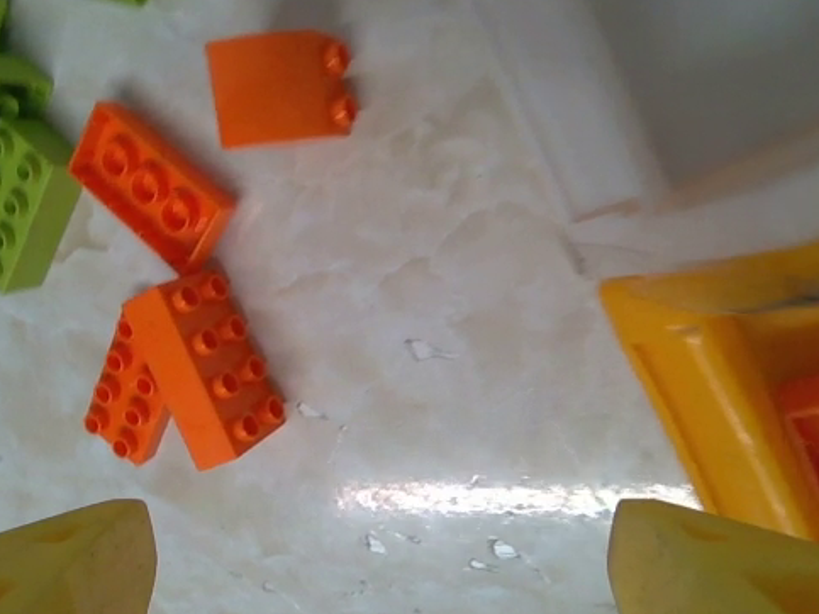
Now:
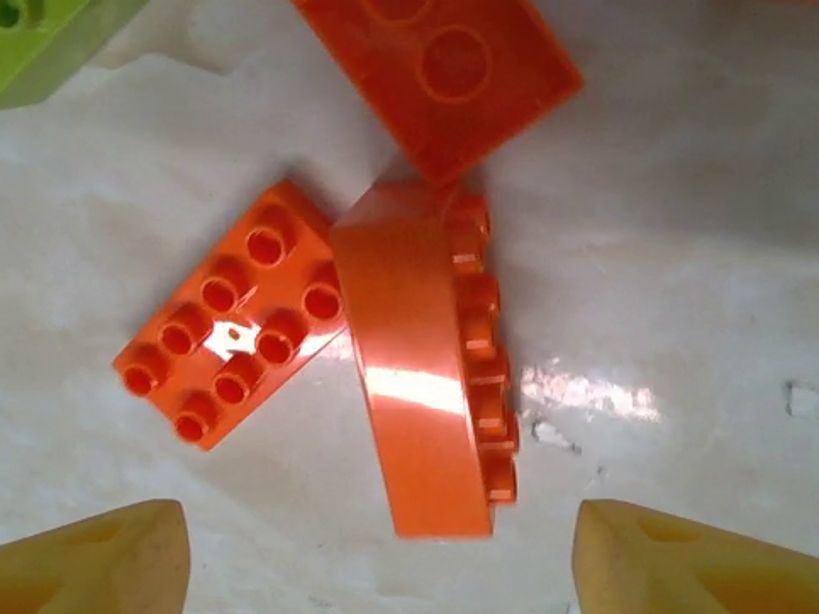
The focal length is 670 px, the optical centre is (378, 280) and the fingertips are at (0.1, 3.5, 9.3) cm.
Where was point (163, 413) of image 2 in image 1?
[110, 444]
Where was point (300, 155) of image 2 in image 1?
[145, 280]
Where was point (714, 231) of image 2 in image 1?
[333, 262]
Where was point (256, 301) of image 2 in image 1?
[133, 362]
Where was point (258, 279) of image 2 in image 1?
[131, 349]
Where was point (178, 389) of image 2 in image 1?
[115, 427]
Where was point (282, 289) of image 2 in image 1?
[141, 352]
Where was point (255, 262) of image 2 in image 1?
[124, 339]
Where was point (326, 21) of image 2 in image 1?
[121, 212]
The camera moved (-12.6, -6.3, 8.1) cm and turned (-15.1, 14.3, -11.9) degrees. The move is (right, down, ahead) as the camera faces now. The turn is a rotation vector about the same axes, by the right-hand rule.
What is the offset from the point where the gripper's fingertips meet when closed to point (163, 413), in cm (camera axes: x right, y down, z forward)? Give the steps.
In image 1: (110, 444)
Lens distortion: small
With the camera's turn undone = (110, 444) rotated by (15.1, -14.3, 11.9) degrees = (-116, 191)
Shift in x = -116 - 163 = -279 px
Pixels from centre = -116 - 378 = -494 px
Depth = (focal length · move right - pixels from centre · move ahead) / shift = (670 · (-12.6) - (-494) · 8.1) / (-279) = (-8442 - (-4001.4)) / (-279) = -4440.6 / (-279) = 15.9 cm
Right of the camera = (x - centre x) · depth / focal length = (163 - 378) · 15.9 / 670 = -5.1 cm
Down from the camera = (y - centre y) · depth / focal length = (413 - 280) · 15.9 / 670 = 3.2 cm
Offset = (right, down, depth) - fingertips = (-5.1, 3.2, 15.9) - (0.1, 3.5, 9.3) = (-5.2, -0.3, 6.6) cm
Would the fingertips close on that exact spot? no
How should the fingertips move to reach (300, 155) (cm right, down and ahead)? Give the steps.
In image 1: (145, 280)
Lens distortion: small
With the camera's turn undone = (145, 280) rotated by (15.1, -14.3, 11.9) degrees = (-56, 9)
Shift in x = -56 - 300 = -356 px
Pixels from centre = -56 - 378 = -434 px
Depth = (focal length · move right - pixels from centre · move ahead) / shift = (670 · (-12.6) - (-434) · 8.1) / (-356) = (-8442 - (-3515.4)) / (-356) = -4926.6 / (-356) = 13.8 cm
Right of the camera = (x - centre x) · depth / focal length = (300 - 378) · 13.8 / 670 = -1.6 cm
Down from the camera = (y - centre y) · depth / focal length = (155 - 280) · 13.8 / 670 = -2.6 cm
Offset = (right, down, depth) - fingertips = (-1.6, -2.6, 13.8) - (0.1, 3.5, 9.3) = (-1.7, -6.1, 4.5) cm
Would the fingertips close on that exact spot? no
